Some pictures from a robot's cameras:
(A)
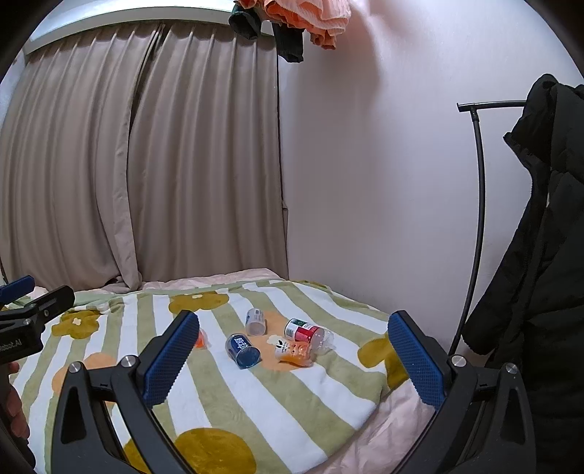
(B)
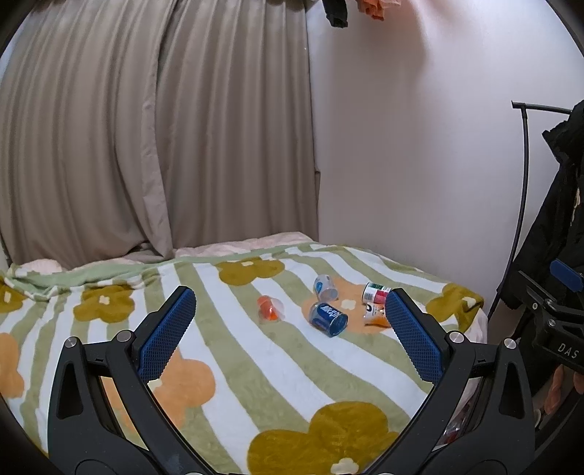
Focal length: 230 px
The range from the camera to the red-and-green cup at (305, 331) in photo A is 53.6cm.
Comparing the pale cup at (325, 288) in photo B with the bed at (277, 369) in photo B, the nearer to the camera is the bed.
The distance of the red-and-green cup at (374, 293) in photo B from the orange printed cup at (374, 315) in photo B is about 7.8cm.
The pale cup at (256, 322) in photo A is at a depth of 62.8cm.
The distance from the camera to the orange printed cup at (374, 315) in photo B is 50.6cm.
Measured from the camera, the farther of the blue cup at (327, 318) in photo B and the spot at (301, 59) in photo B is the spot at (301, 59) in photo B.
